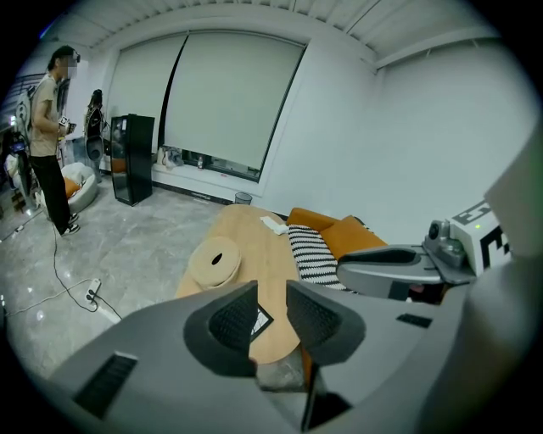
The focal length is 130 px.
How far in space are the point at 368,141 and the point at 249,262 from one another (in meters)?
1.769

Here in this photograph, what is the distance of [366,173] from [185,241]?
6.579 feet

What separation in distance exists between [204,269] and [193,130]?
1.977 metres

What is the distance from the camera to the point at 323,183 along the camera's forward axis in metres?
1.606

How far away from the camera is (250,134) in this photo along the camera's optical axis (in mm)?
1482

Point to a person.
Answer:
(47, 144)

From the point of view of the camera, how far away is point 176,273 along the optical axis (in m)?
0.780

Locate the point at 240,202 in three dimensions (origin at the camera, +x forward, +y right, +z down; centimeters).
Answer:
(159.2, -39.6, -19.3)

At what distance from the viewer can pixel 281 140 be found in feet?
4.602

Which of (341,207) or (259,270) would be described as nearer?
(259,270)

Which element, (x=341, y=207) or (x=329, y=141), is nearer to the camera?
(x=329, y=141)

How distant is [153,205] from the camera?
127.2 centimetres

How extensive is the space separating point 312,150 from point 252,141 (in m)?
0.783

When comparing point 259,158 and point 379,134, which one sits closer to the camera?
point 379,134

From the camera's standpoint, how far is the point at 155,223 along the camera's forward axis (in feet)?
3.524

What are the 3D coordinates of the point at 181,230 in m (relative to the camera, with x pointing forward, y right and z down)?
(1.150, -0.917, 0.131)

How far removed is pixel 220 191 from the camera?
1.707 m

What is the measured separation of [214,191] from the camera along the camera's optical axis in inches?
66.88
